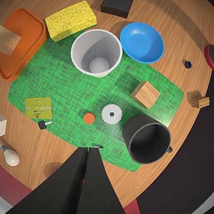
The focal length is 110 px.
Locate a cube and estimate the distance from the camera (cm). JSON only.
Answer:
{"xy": [145, 94], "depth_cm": 20.5}

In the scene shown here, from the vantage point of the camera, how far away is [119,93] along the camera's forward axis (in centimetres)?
24.4

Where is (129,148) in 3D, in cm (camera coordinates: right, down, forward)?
(3.9, 7.3, 18.2)

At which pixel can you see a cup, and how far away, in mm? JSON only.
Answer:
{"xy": [96, 52], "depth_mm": 203}

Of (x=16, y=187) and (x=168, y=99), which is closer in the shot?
(x=168, y=99)

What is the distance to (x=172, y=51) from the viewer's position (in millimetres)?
232

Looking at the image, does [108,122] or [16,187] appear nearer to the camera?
[108,122]

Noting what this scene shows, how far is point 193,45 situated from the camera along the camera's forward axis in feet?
0.749

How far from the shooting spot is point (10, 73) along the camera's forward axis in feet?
0.732

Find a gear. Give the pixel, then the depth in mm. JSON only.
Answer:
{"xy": [113, 117], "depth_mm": 238}

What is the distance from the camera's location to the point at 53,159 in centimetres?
26.6

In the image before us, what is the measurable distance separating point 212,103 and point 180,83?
0.382 meters

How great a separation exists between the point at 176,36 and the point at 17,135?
1.817 ft

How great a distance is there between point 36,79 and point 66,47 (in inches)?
4.29

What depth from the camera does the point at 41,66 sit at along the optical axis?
22.9cm

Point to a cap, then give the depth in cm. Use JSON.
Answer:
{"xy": [89, 118], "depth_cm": 23.5}

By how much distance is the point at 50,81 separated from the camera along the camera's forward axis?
235 mm

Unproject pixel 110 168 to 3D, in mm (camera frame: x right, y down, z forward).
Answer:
(12, 171, 273)

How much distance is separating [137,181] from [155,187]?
0.350 metres

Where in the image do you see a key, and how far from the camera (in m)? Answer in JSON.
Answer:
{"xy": [43, 124], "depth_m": 0.247}

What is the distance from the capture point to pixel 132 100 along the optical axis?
9.73 inches

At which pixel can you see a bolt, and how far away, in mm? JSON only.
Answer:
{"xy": [97, 146], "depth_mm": 255}

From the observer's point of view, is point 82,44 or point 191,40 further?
point 191,40
